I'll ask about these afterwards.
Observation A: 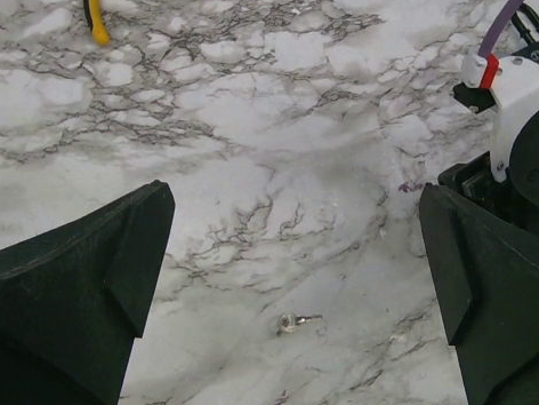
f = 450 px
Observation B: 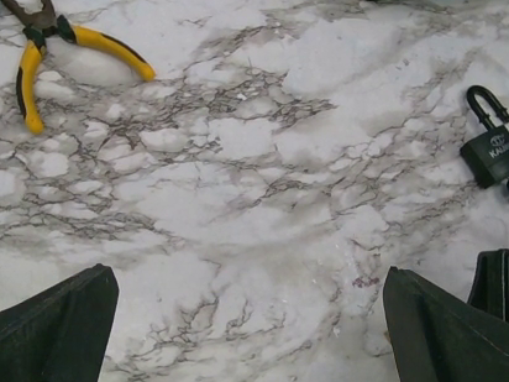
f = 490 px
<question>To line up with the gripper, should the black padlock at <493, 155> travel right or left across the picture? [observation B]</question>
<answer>left</answer>
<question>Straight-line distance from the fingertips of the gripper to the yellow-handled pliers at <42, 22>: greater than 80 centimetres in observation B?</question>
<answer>no</answer>
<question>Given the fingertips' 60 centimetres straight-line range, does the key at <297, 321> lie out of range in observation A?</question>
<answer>no</answer>
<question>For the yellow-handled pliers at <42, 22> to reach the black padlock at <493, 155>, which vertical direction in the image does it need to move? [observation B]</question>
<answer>down</answer>
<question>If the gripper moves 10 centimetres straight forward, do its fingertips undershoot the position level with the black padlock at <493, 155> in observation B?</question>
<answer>yes</answer>
